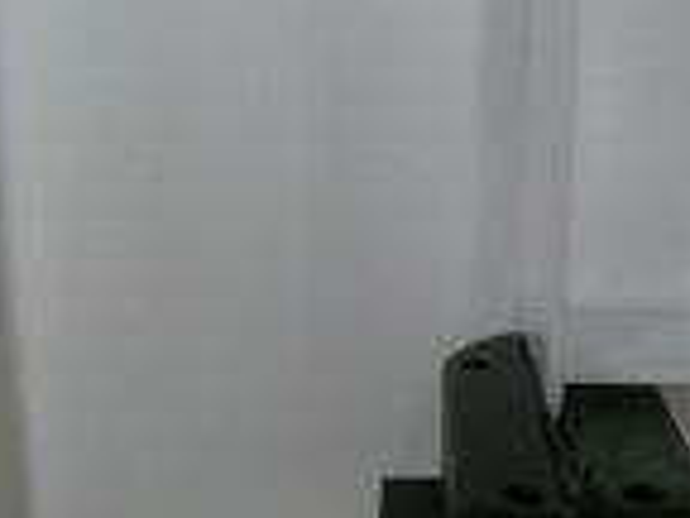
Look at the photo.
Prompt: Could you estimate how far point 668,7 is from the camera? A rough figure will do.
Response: 0.16 m.

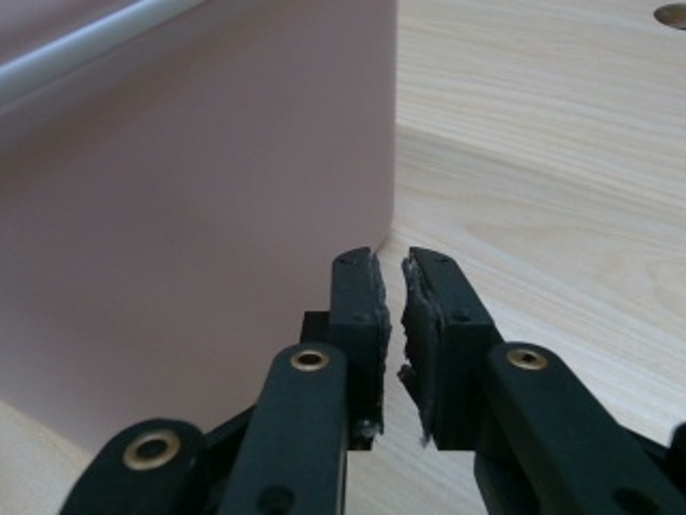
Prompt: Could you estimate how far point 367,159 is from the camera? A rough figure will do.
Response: 0.17 m.

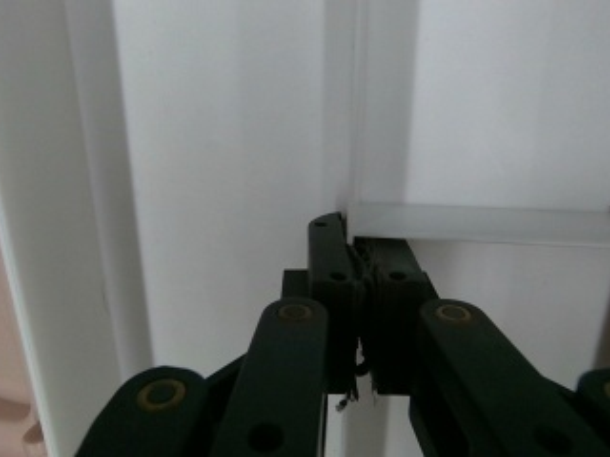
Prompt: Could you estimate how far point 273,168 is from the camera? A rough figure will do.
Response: 0.11 m.

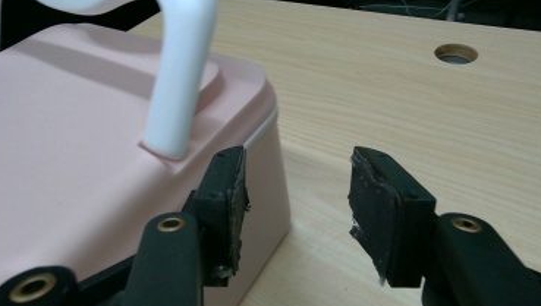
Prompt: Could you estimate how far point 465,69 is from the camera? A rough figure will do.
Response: 0.37 m.

